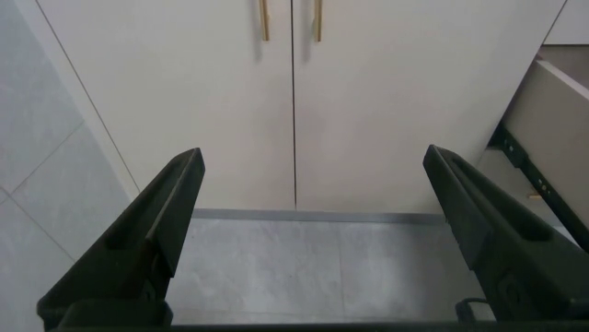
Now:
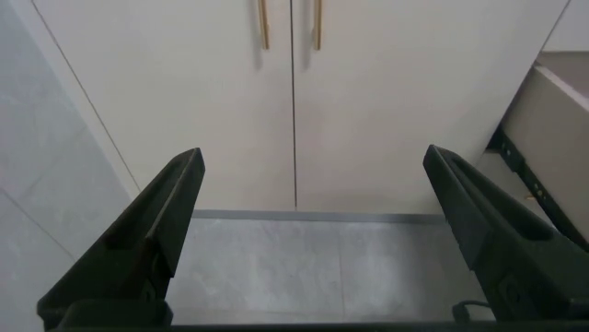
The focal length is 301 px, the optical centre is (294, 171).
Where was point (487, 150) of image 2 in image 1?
[488, 148]
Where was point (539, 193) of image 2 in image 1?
[543, 187]
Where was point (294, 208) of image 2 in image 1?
[293, 208]
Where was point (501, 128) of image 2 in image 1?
[502, 125]
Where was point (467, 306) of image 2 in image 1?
[470, 304]
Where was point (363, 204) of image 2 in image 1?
[364, 203]
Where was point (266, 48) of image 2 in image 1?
[266, 39]
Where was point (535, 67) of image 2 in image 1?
[536, 61]
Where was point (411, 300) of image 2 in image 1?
[413, 301]
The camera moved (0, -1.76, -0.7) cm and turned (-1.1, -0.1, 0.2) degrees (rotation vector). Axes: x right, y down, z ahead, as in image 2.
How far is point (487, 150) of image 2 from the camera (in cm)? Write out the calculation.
In image 1: (488, 148)
Lens distortion: small
With the camera's turn undone = (488, 148) rotated by (1.1, 0.1, -0.2) degrees = (489, 141)
Shift in y = 141 - 150 = -9 px, too small to triangulate
Depth ~ 56.9 cm
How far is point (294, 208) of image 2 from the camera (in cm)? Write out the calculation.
In image 1: (293, 208)
Lens distortion: small
With the camera's turn undone = (293, 208) rotated by (1.1, 0.1, -0.2) degrees = (294, 202)
Shift in y = 202 - 208 = -6 px, too small to triangulate
Depth ~ 73.3 cm
